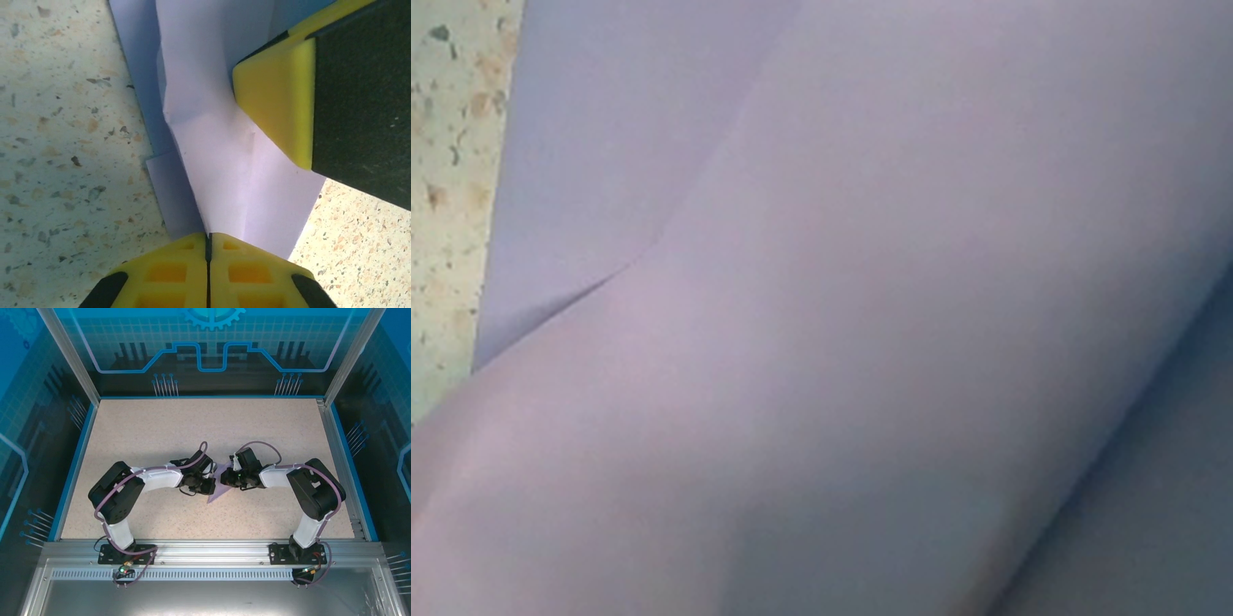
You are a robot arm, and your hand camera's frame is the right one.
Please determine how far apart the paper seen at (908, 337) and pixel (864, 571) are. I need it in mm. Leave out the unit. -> 19
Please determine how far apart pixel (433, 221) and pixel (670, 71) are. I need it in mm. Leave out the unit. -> 35
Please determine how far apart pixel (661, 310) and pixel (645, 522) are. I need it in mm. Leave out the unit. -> 19
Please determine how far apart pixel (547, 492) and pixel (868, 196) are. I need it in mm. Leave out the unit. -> 45
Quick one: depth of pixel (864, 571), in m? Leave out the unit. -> 0.083
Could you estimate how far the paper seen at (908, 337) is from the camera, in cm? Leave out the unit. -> 7.9
